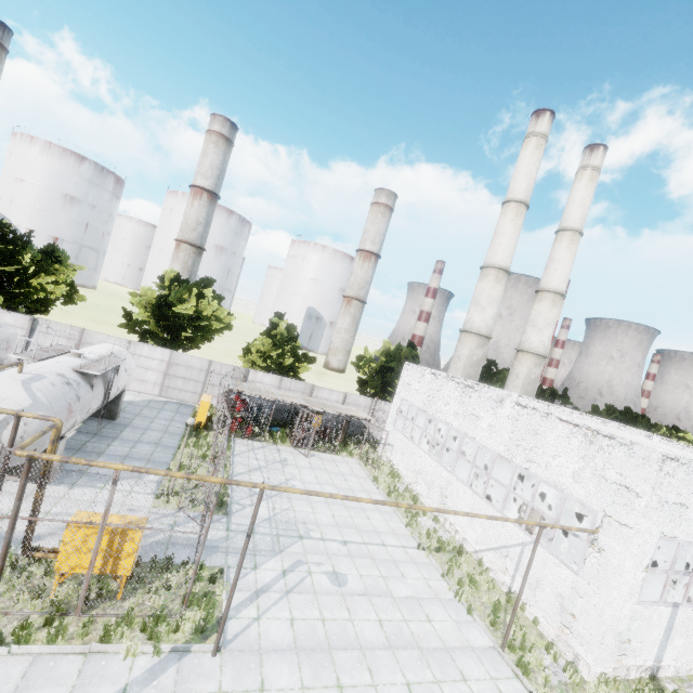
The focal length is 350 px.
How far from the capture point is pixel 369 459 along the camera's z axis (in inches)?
1027

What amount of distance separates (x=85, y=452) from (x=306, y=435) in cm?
1314

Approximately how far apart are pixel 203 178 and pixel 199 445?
63.1m

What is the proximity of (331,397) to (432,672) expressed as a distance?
2157 centimetres

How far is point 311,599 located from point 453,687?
4.67 metres

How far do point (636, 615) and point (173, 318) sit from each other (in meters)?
31.4

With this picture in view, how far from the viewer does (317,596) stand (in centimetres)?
1166

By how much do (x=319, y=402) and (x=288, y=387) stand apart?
393cm

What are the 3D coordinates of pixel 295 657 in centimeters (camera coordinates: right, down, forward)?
(-138, 836, 930)

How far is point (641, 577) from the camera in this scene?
11648 mm

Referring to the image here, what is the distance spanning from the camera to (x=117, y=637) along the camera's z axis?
847 cm

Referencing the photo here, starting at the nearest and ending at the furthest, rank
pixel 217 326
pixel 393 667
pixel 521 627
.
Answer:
pixel 393 667
pixel 521 627
pixel 217 326

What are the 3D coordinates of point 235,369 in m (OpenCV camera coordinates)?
(-8.99, 1.89, 28.08)

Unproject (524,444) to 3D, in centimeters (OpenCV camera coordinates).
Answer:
(823, 453, 1602)

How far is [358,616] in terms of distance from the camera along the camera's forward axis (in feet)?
37.1

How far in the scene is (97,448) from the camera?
16766 millimetres

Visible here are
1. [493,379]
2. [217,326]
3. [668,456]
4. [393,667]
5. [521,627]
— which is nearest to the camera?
[393,667]

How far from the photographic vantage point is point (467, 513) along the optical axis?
10.5 metres

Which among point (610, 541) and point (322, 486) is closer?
point (610, 541)

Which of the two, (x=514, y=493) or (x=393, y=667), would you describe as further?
(x=514, y=493)

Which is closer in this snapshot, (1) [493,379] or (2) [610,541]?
(2) [610,541]

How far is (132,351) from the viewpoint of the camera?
85.0 ft

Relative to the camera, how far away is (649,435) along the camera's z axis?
33.9 meters
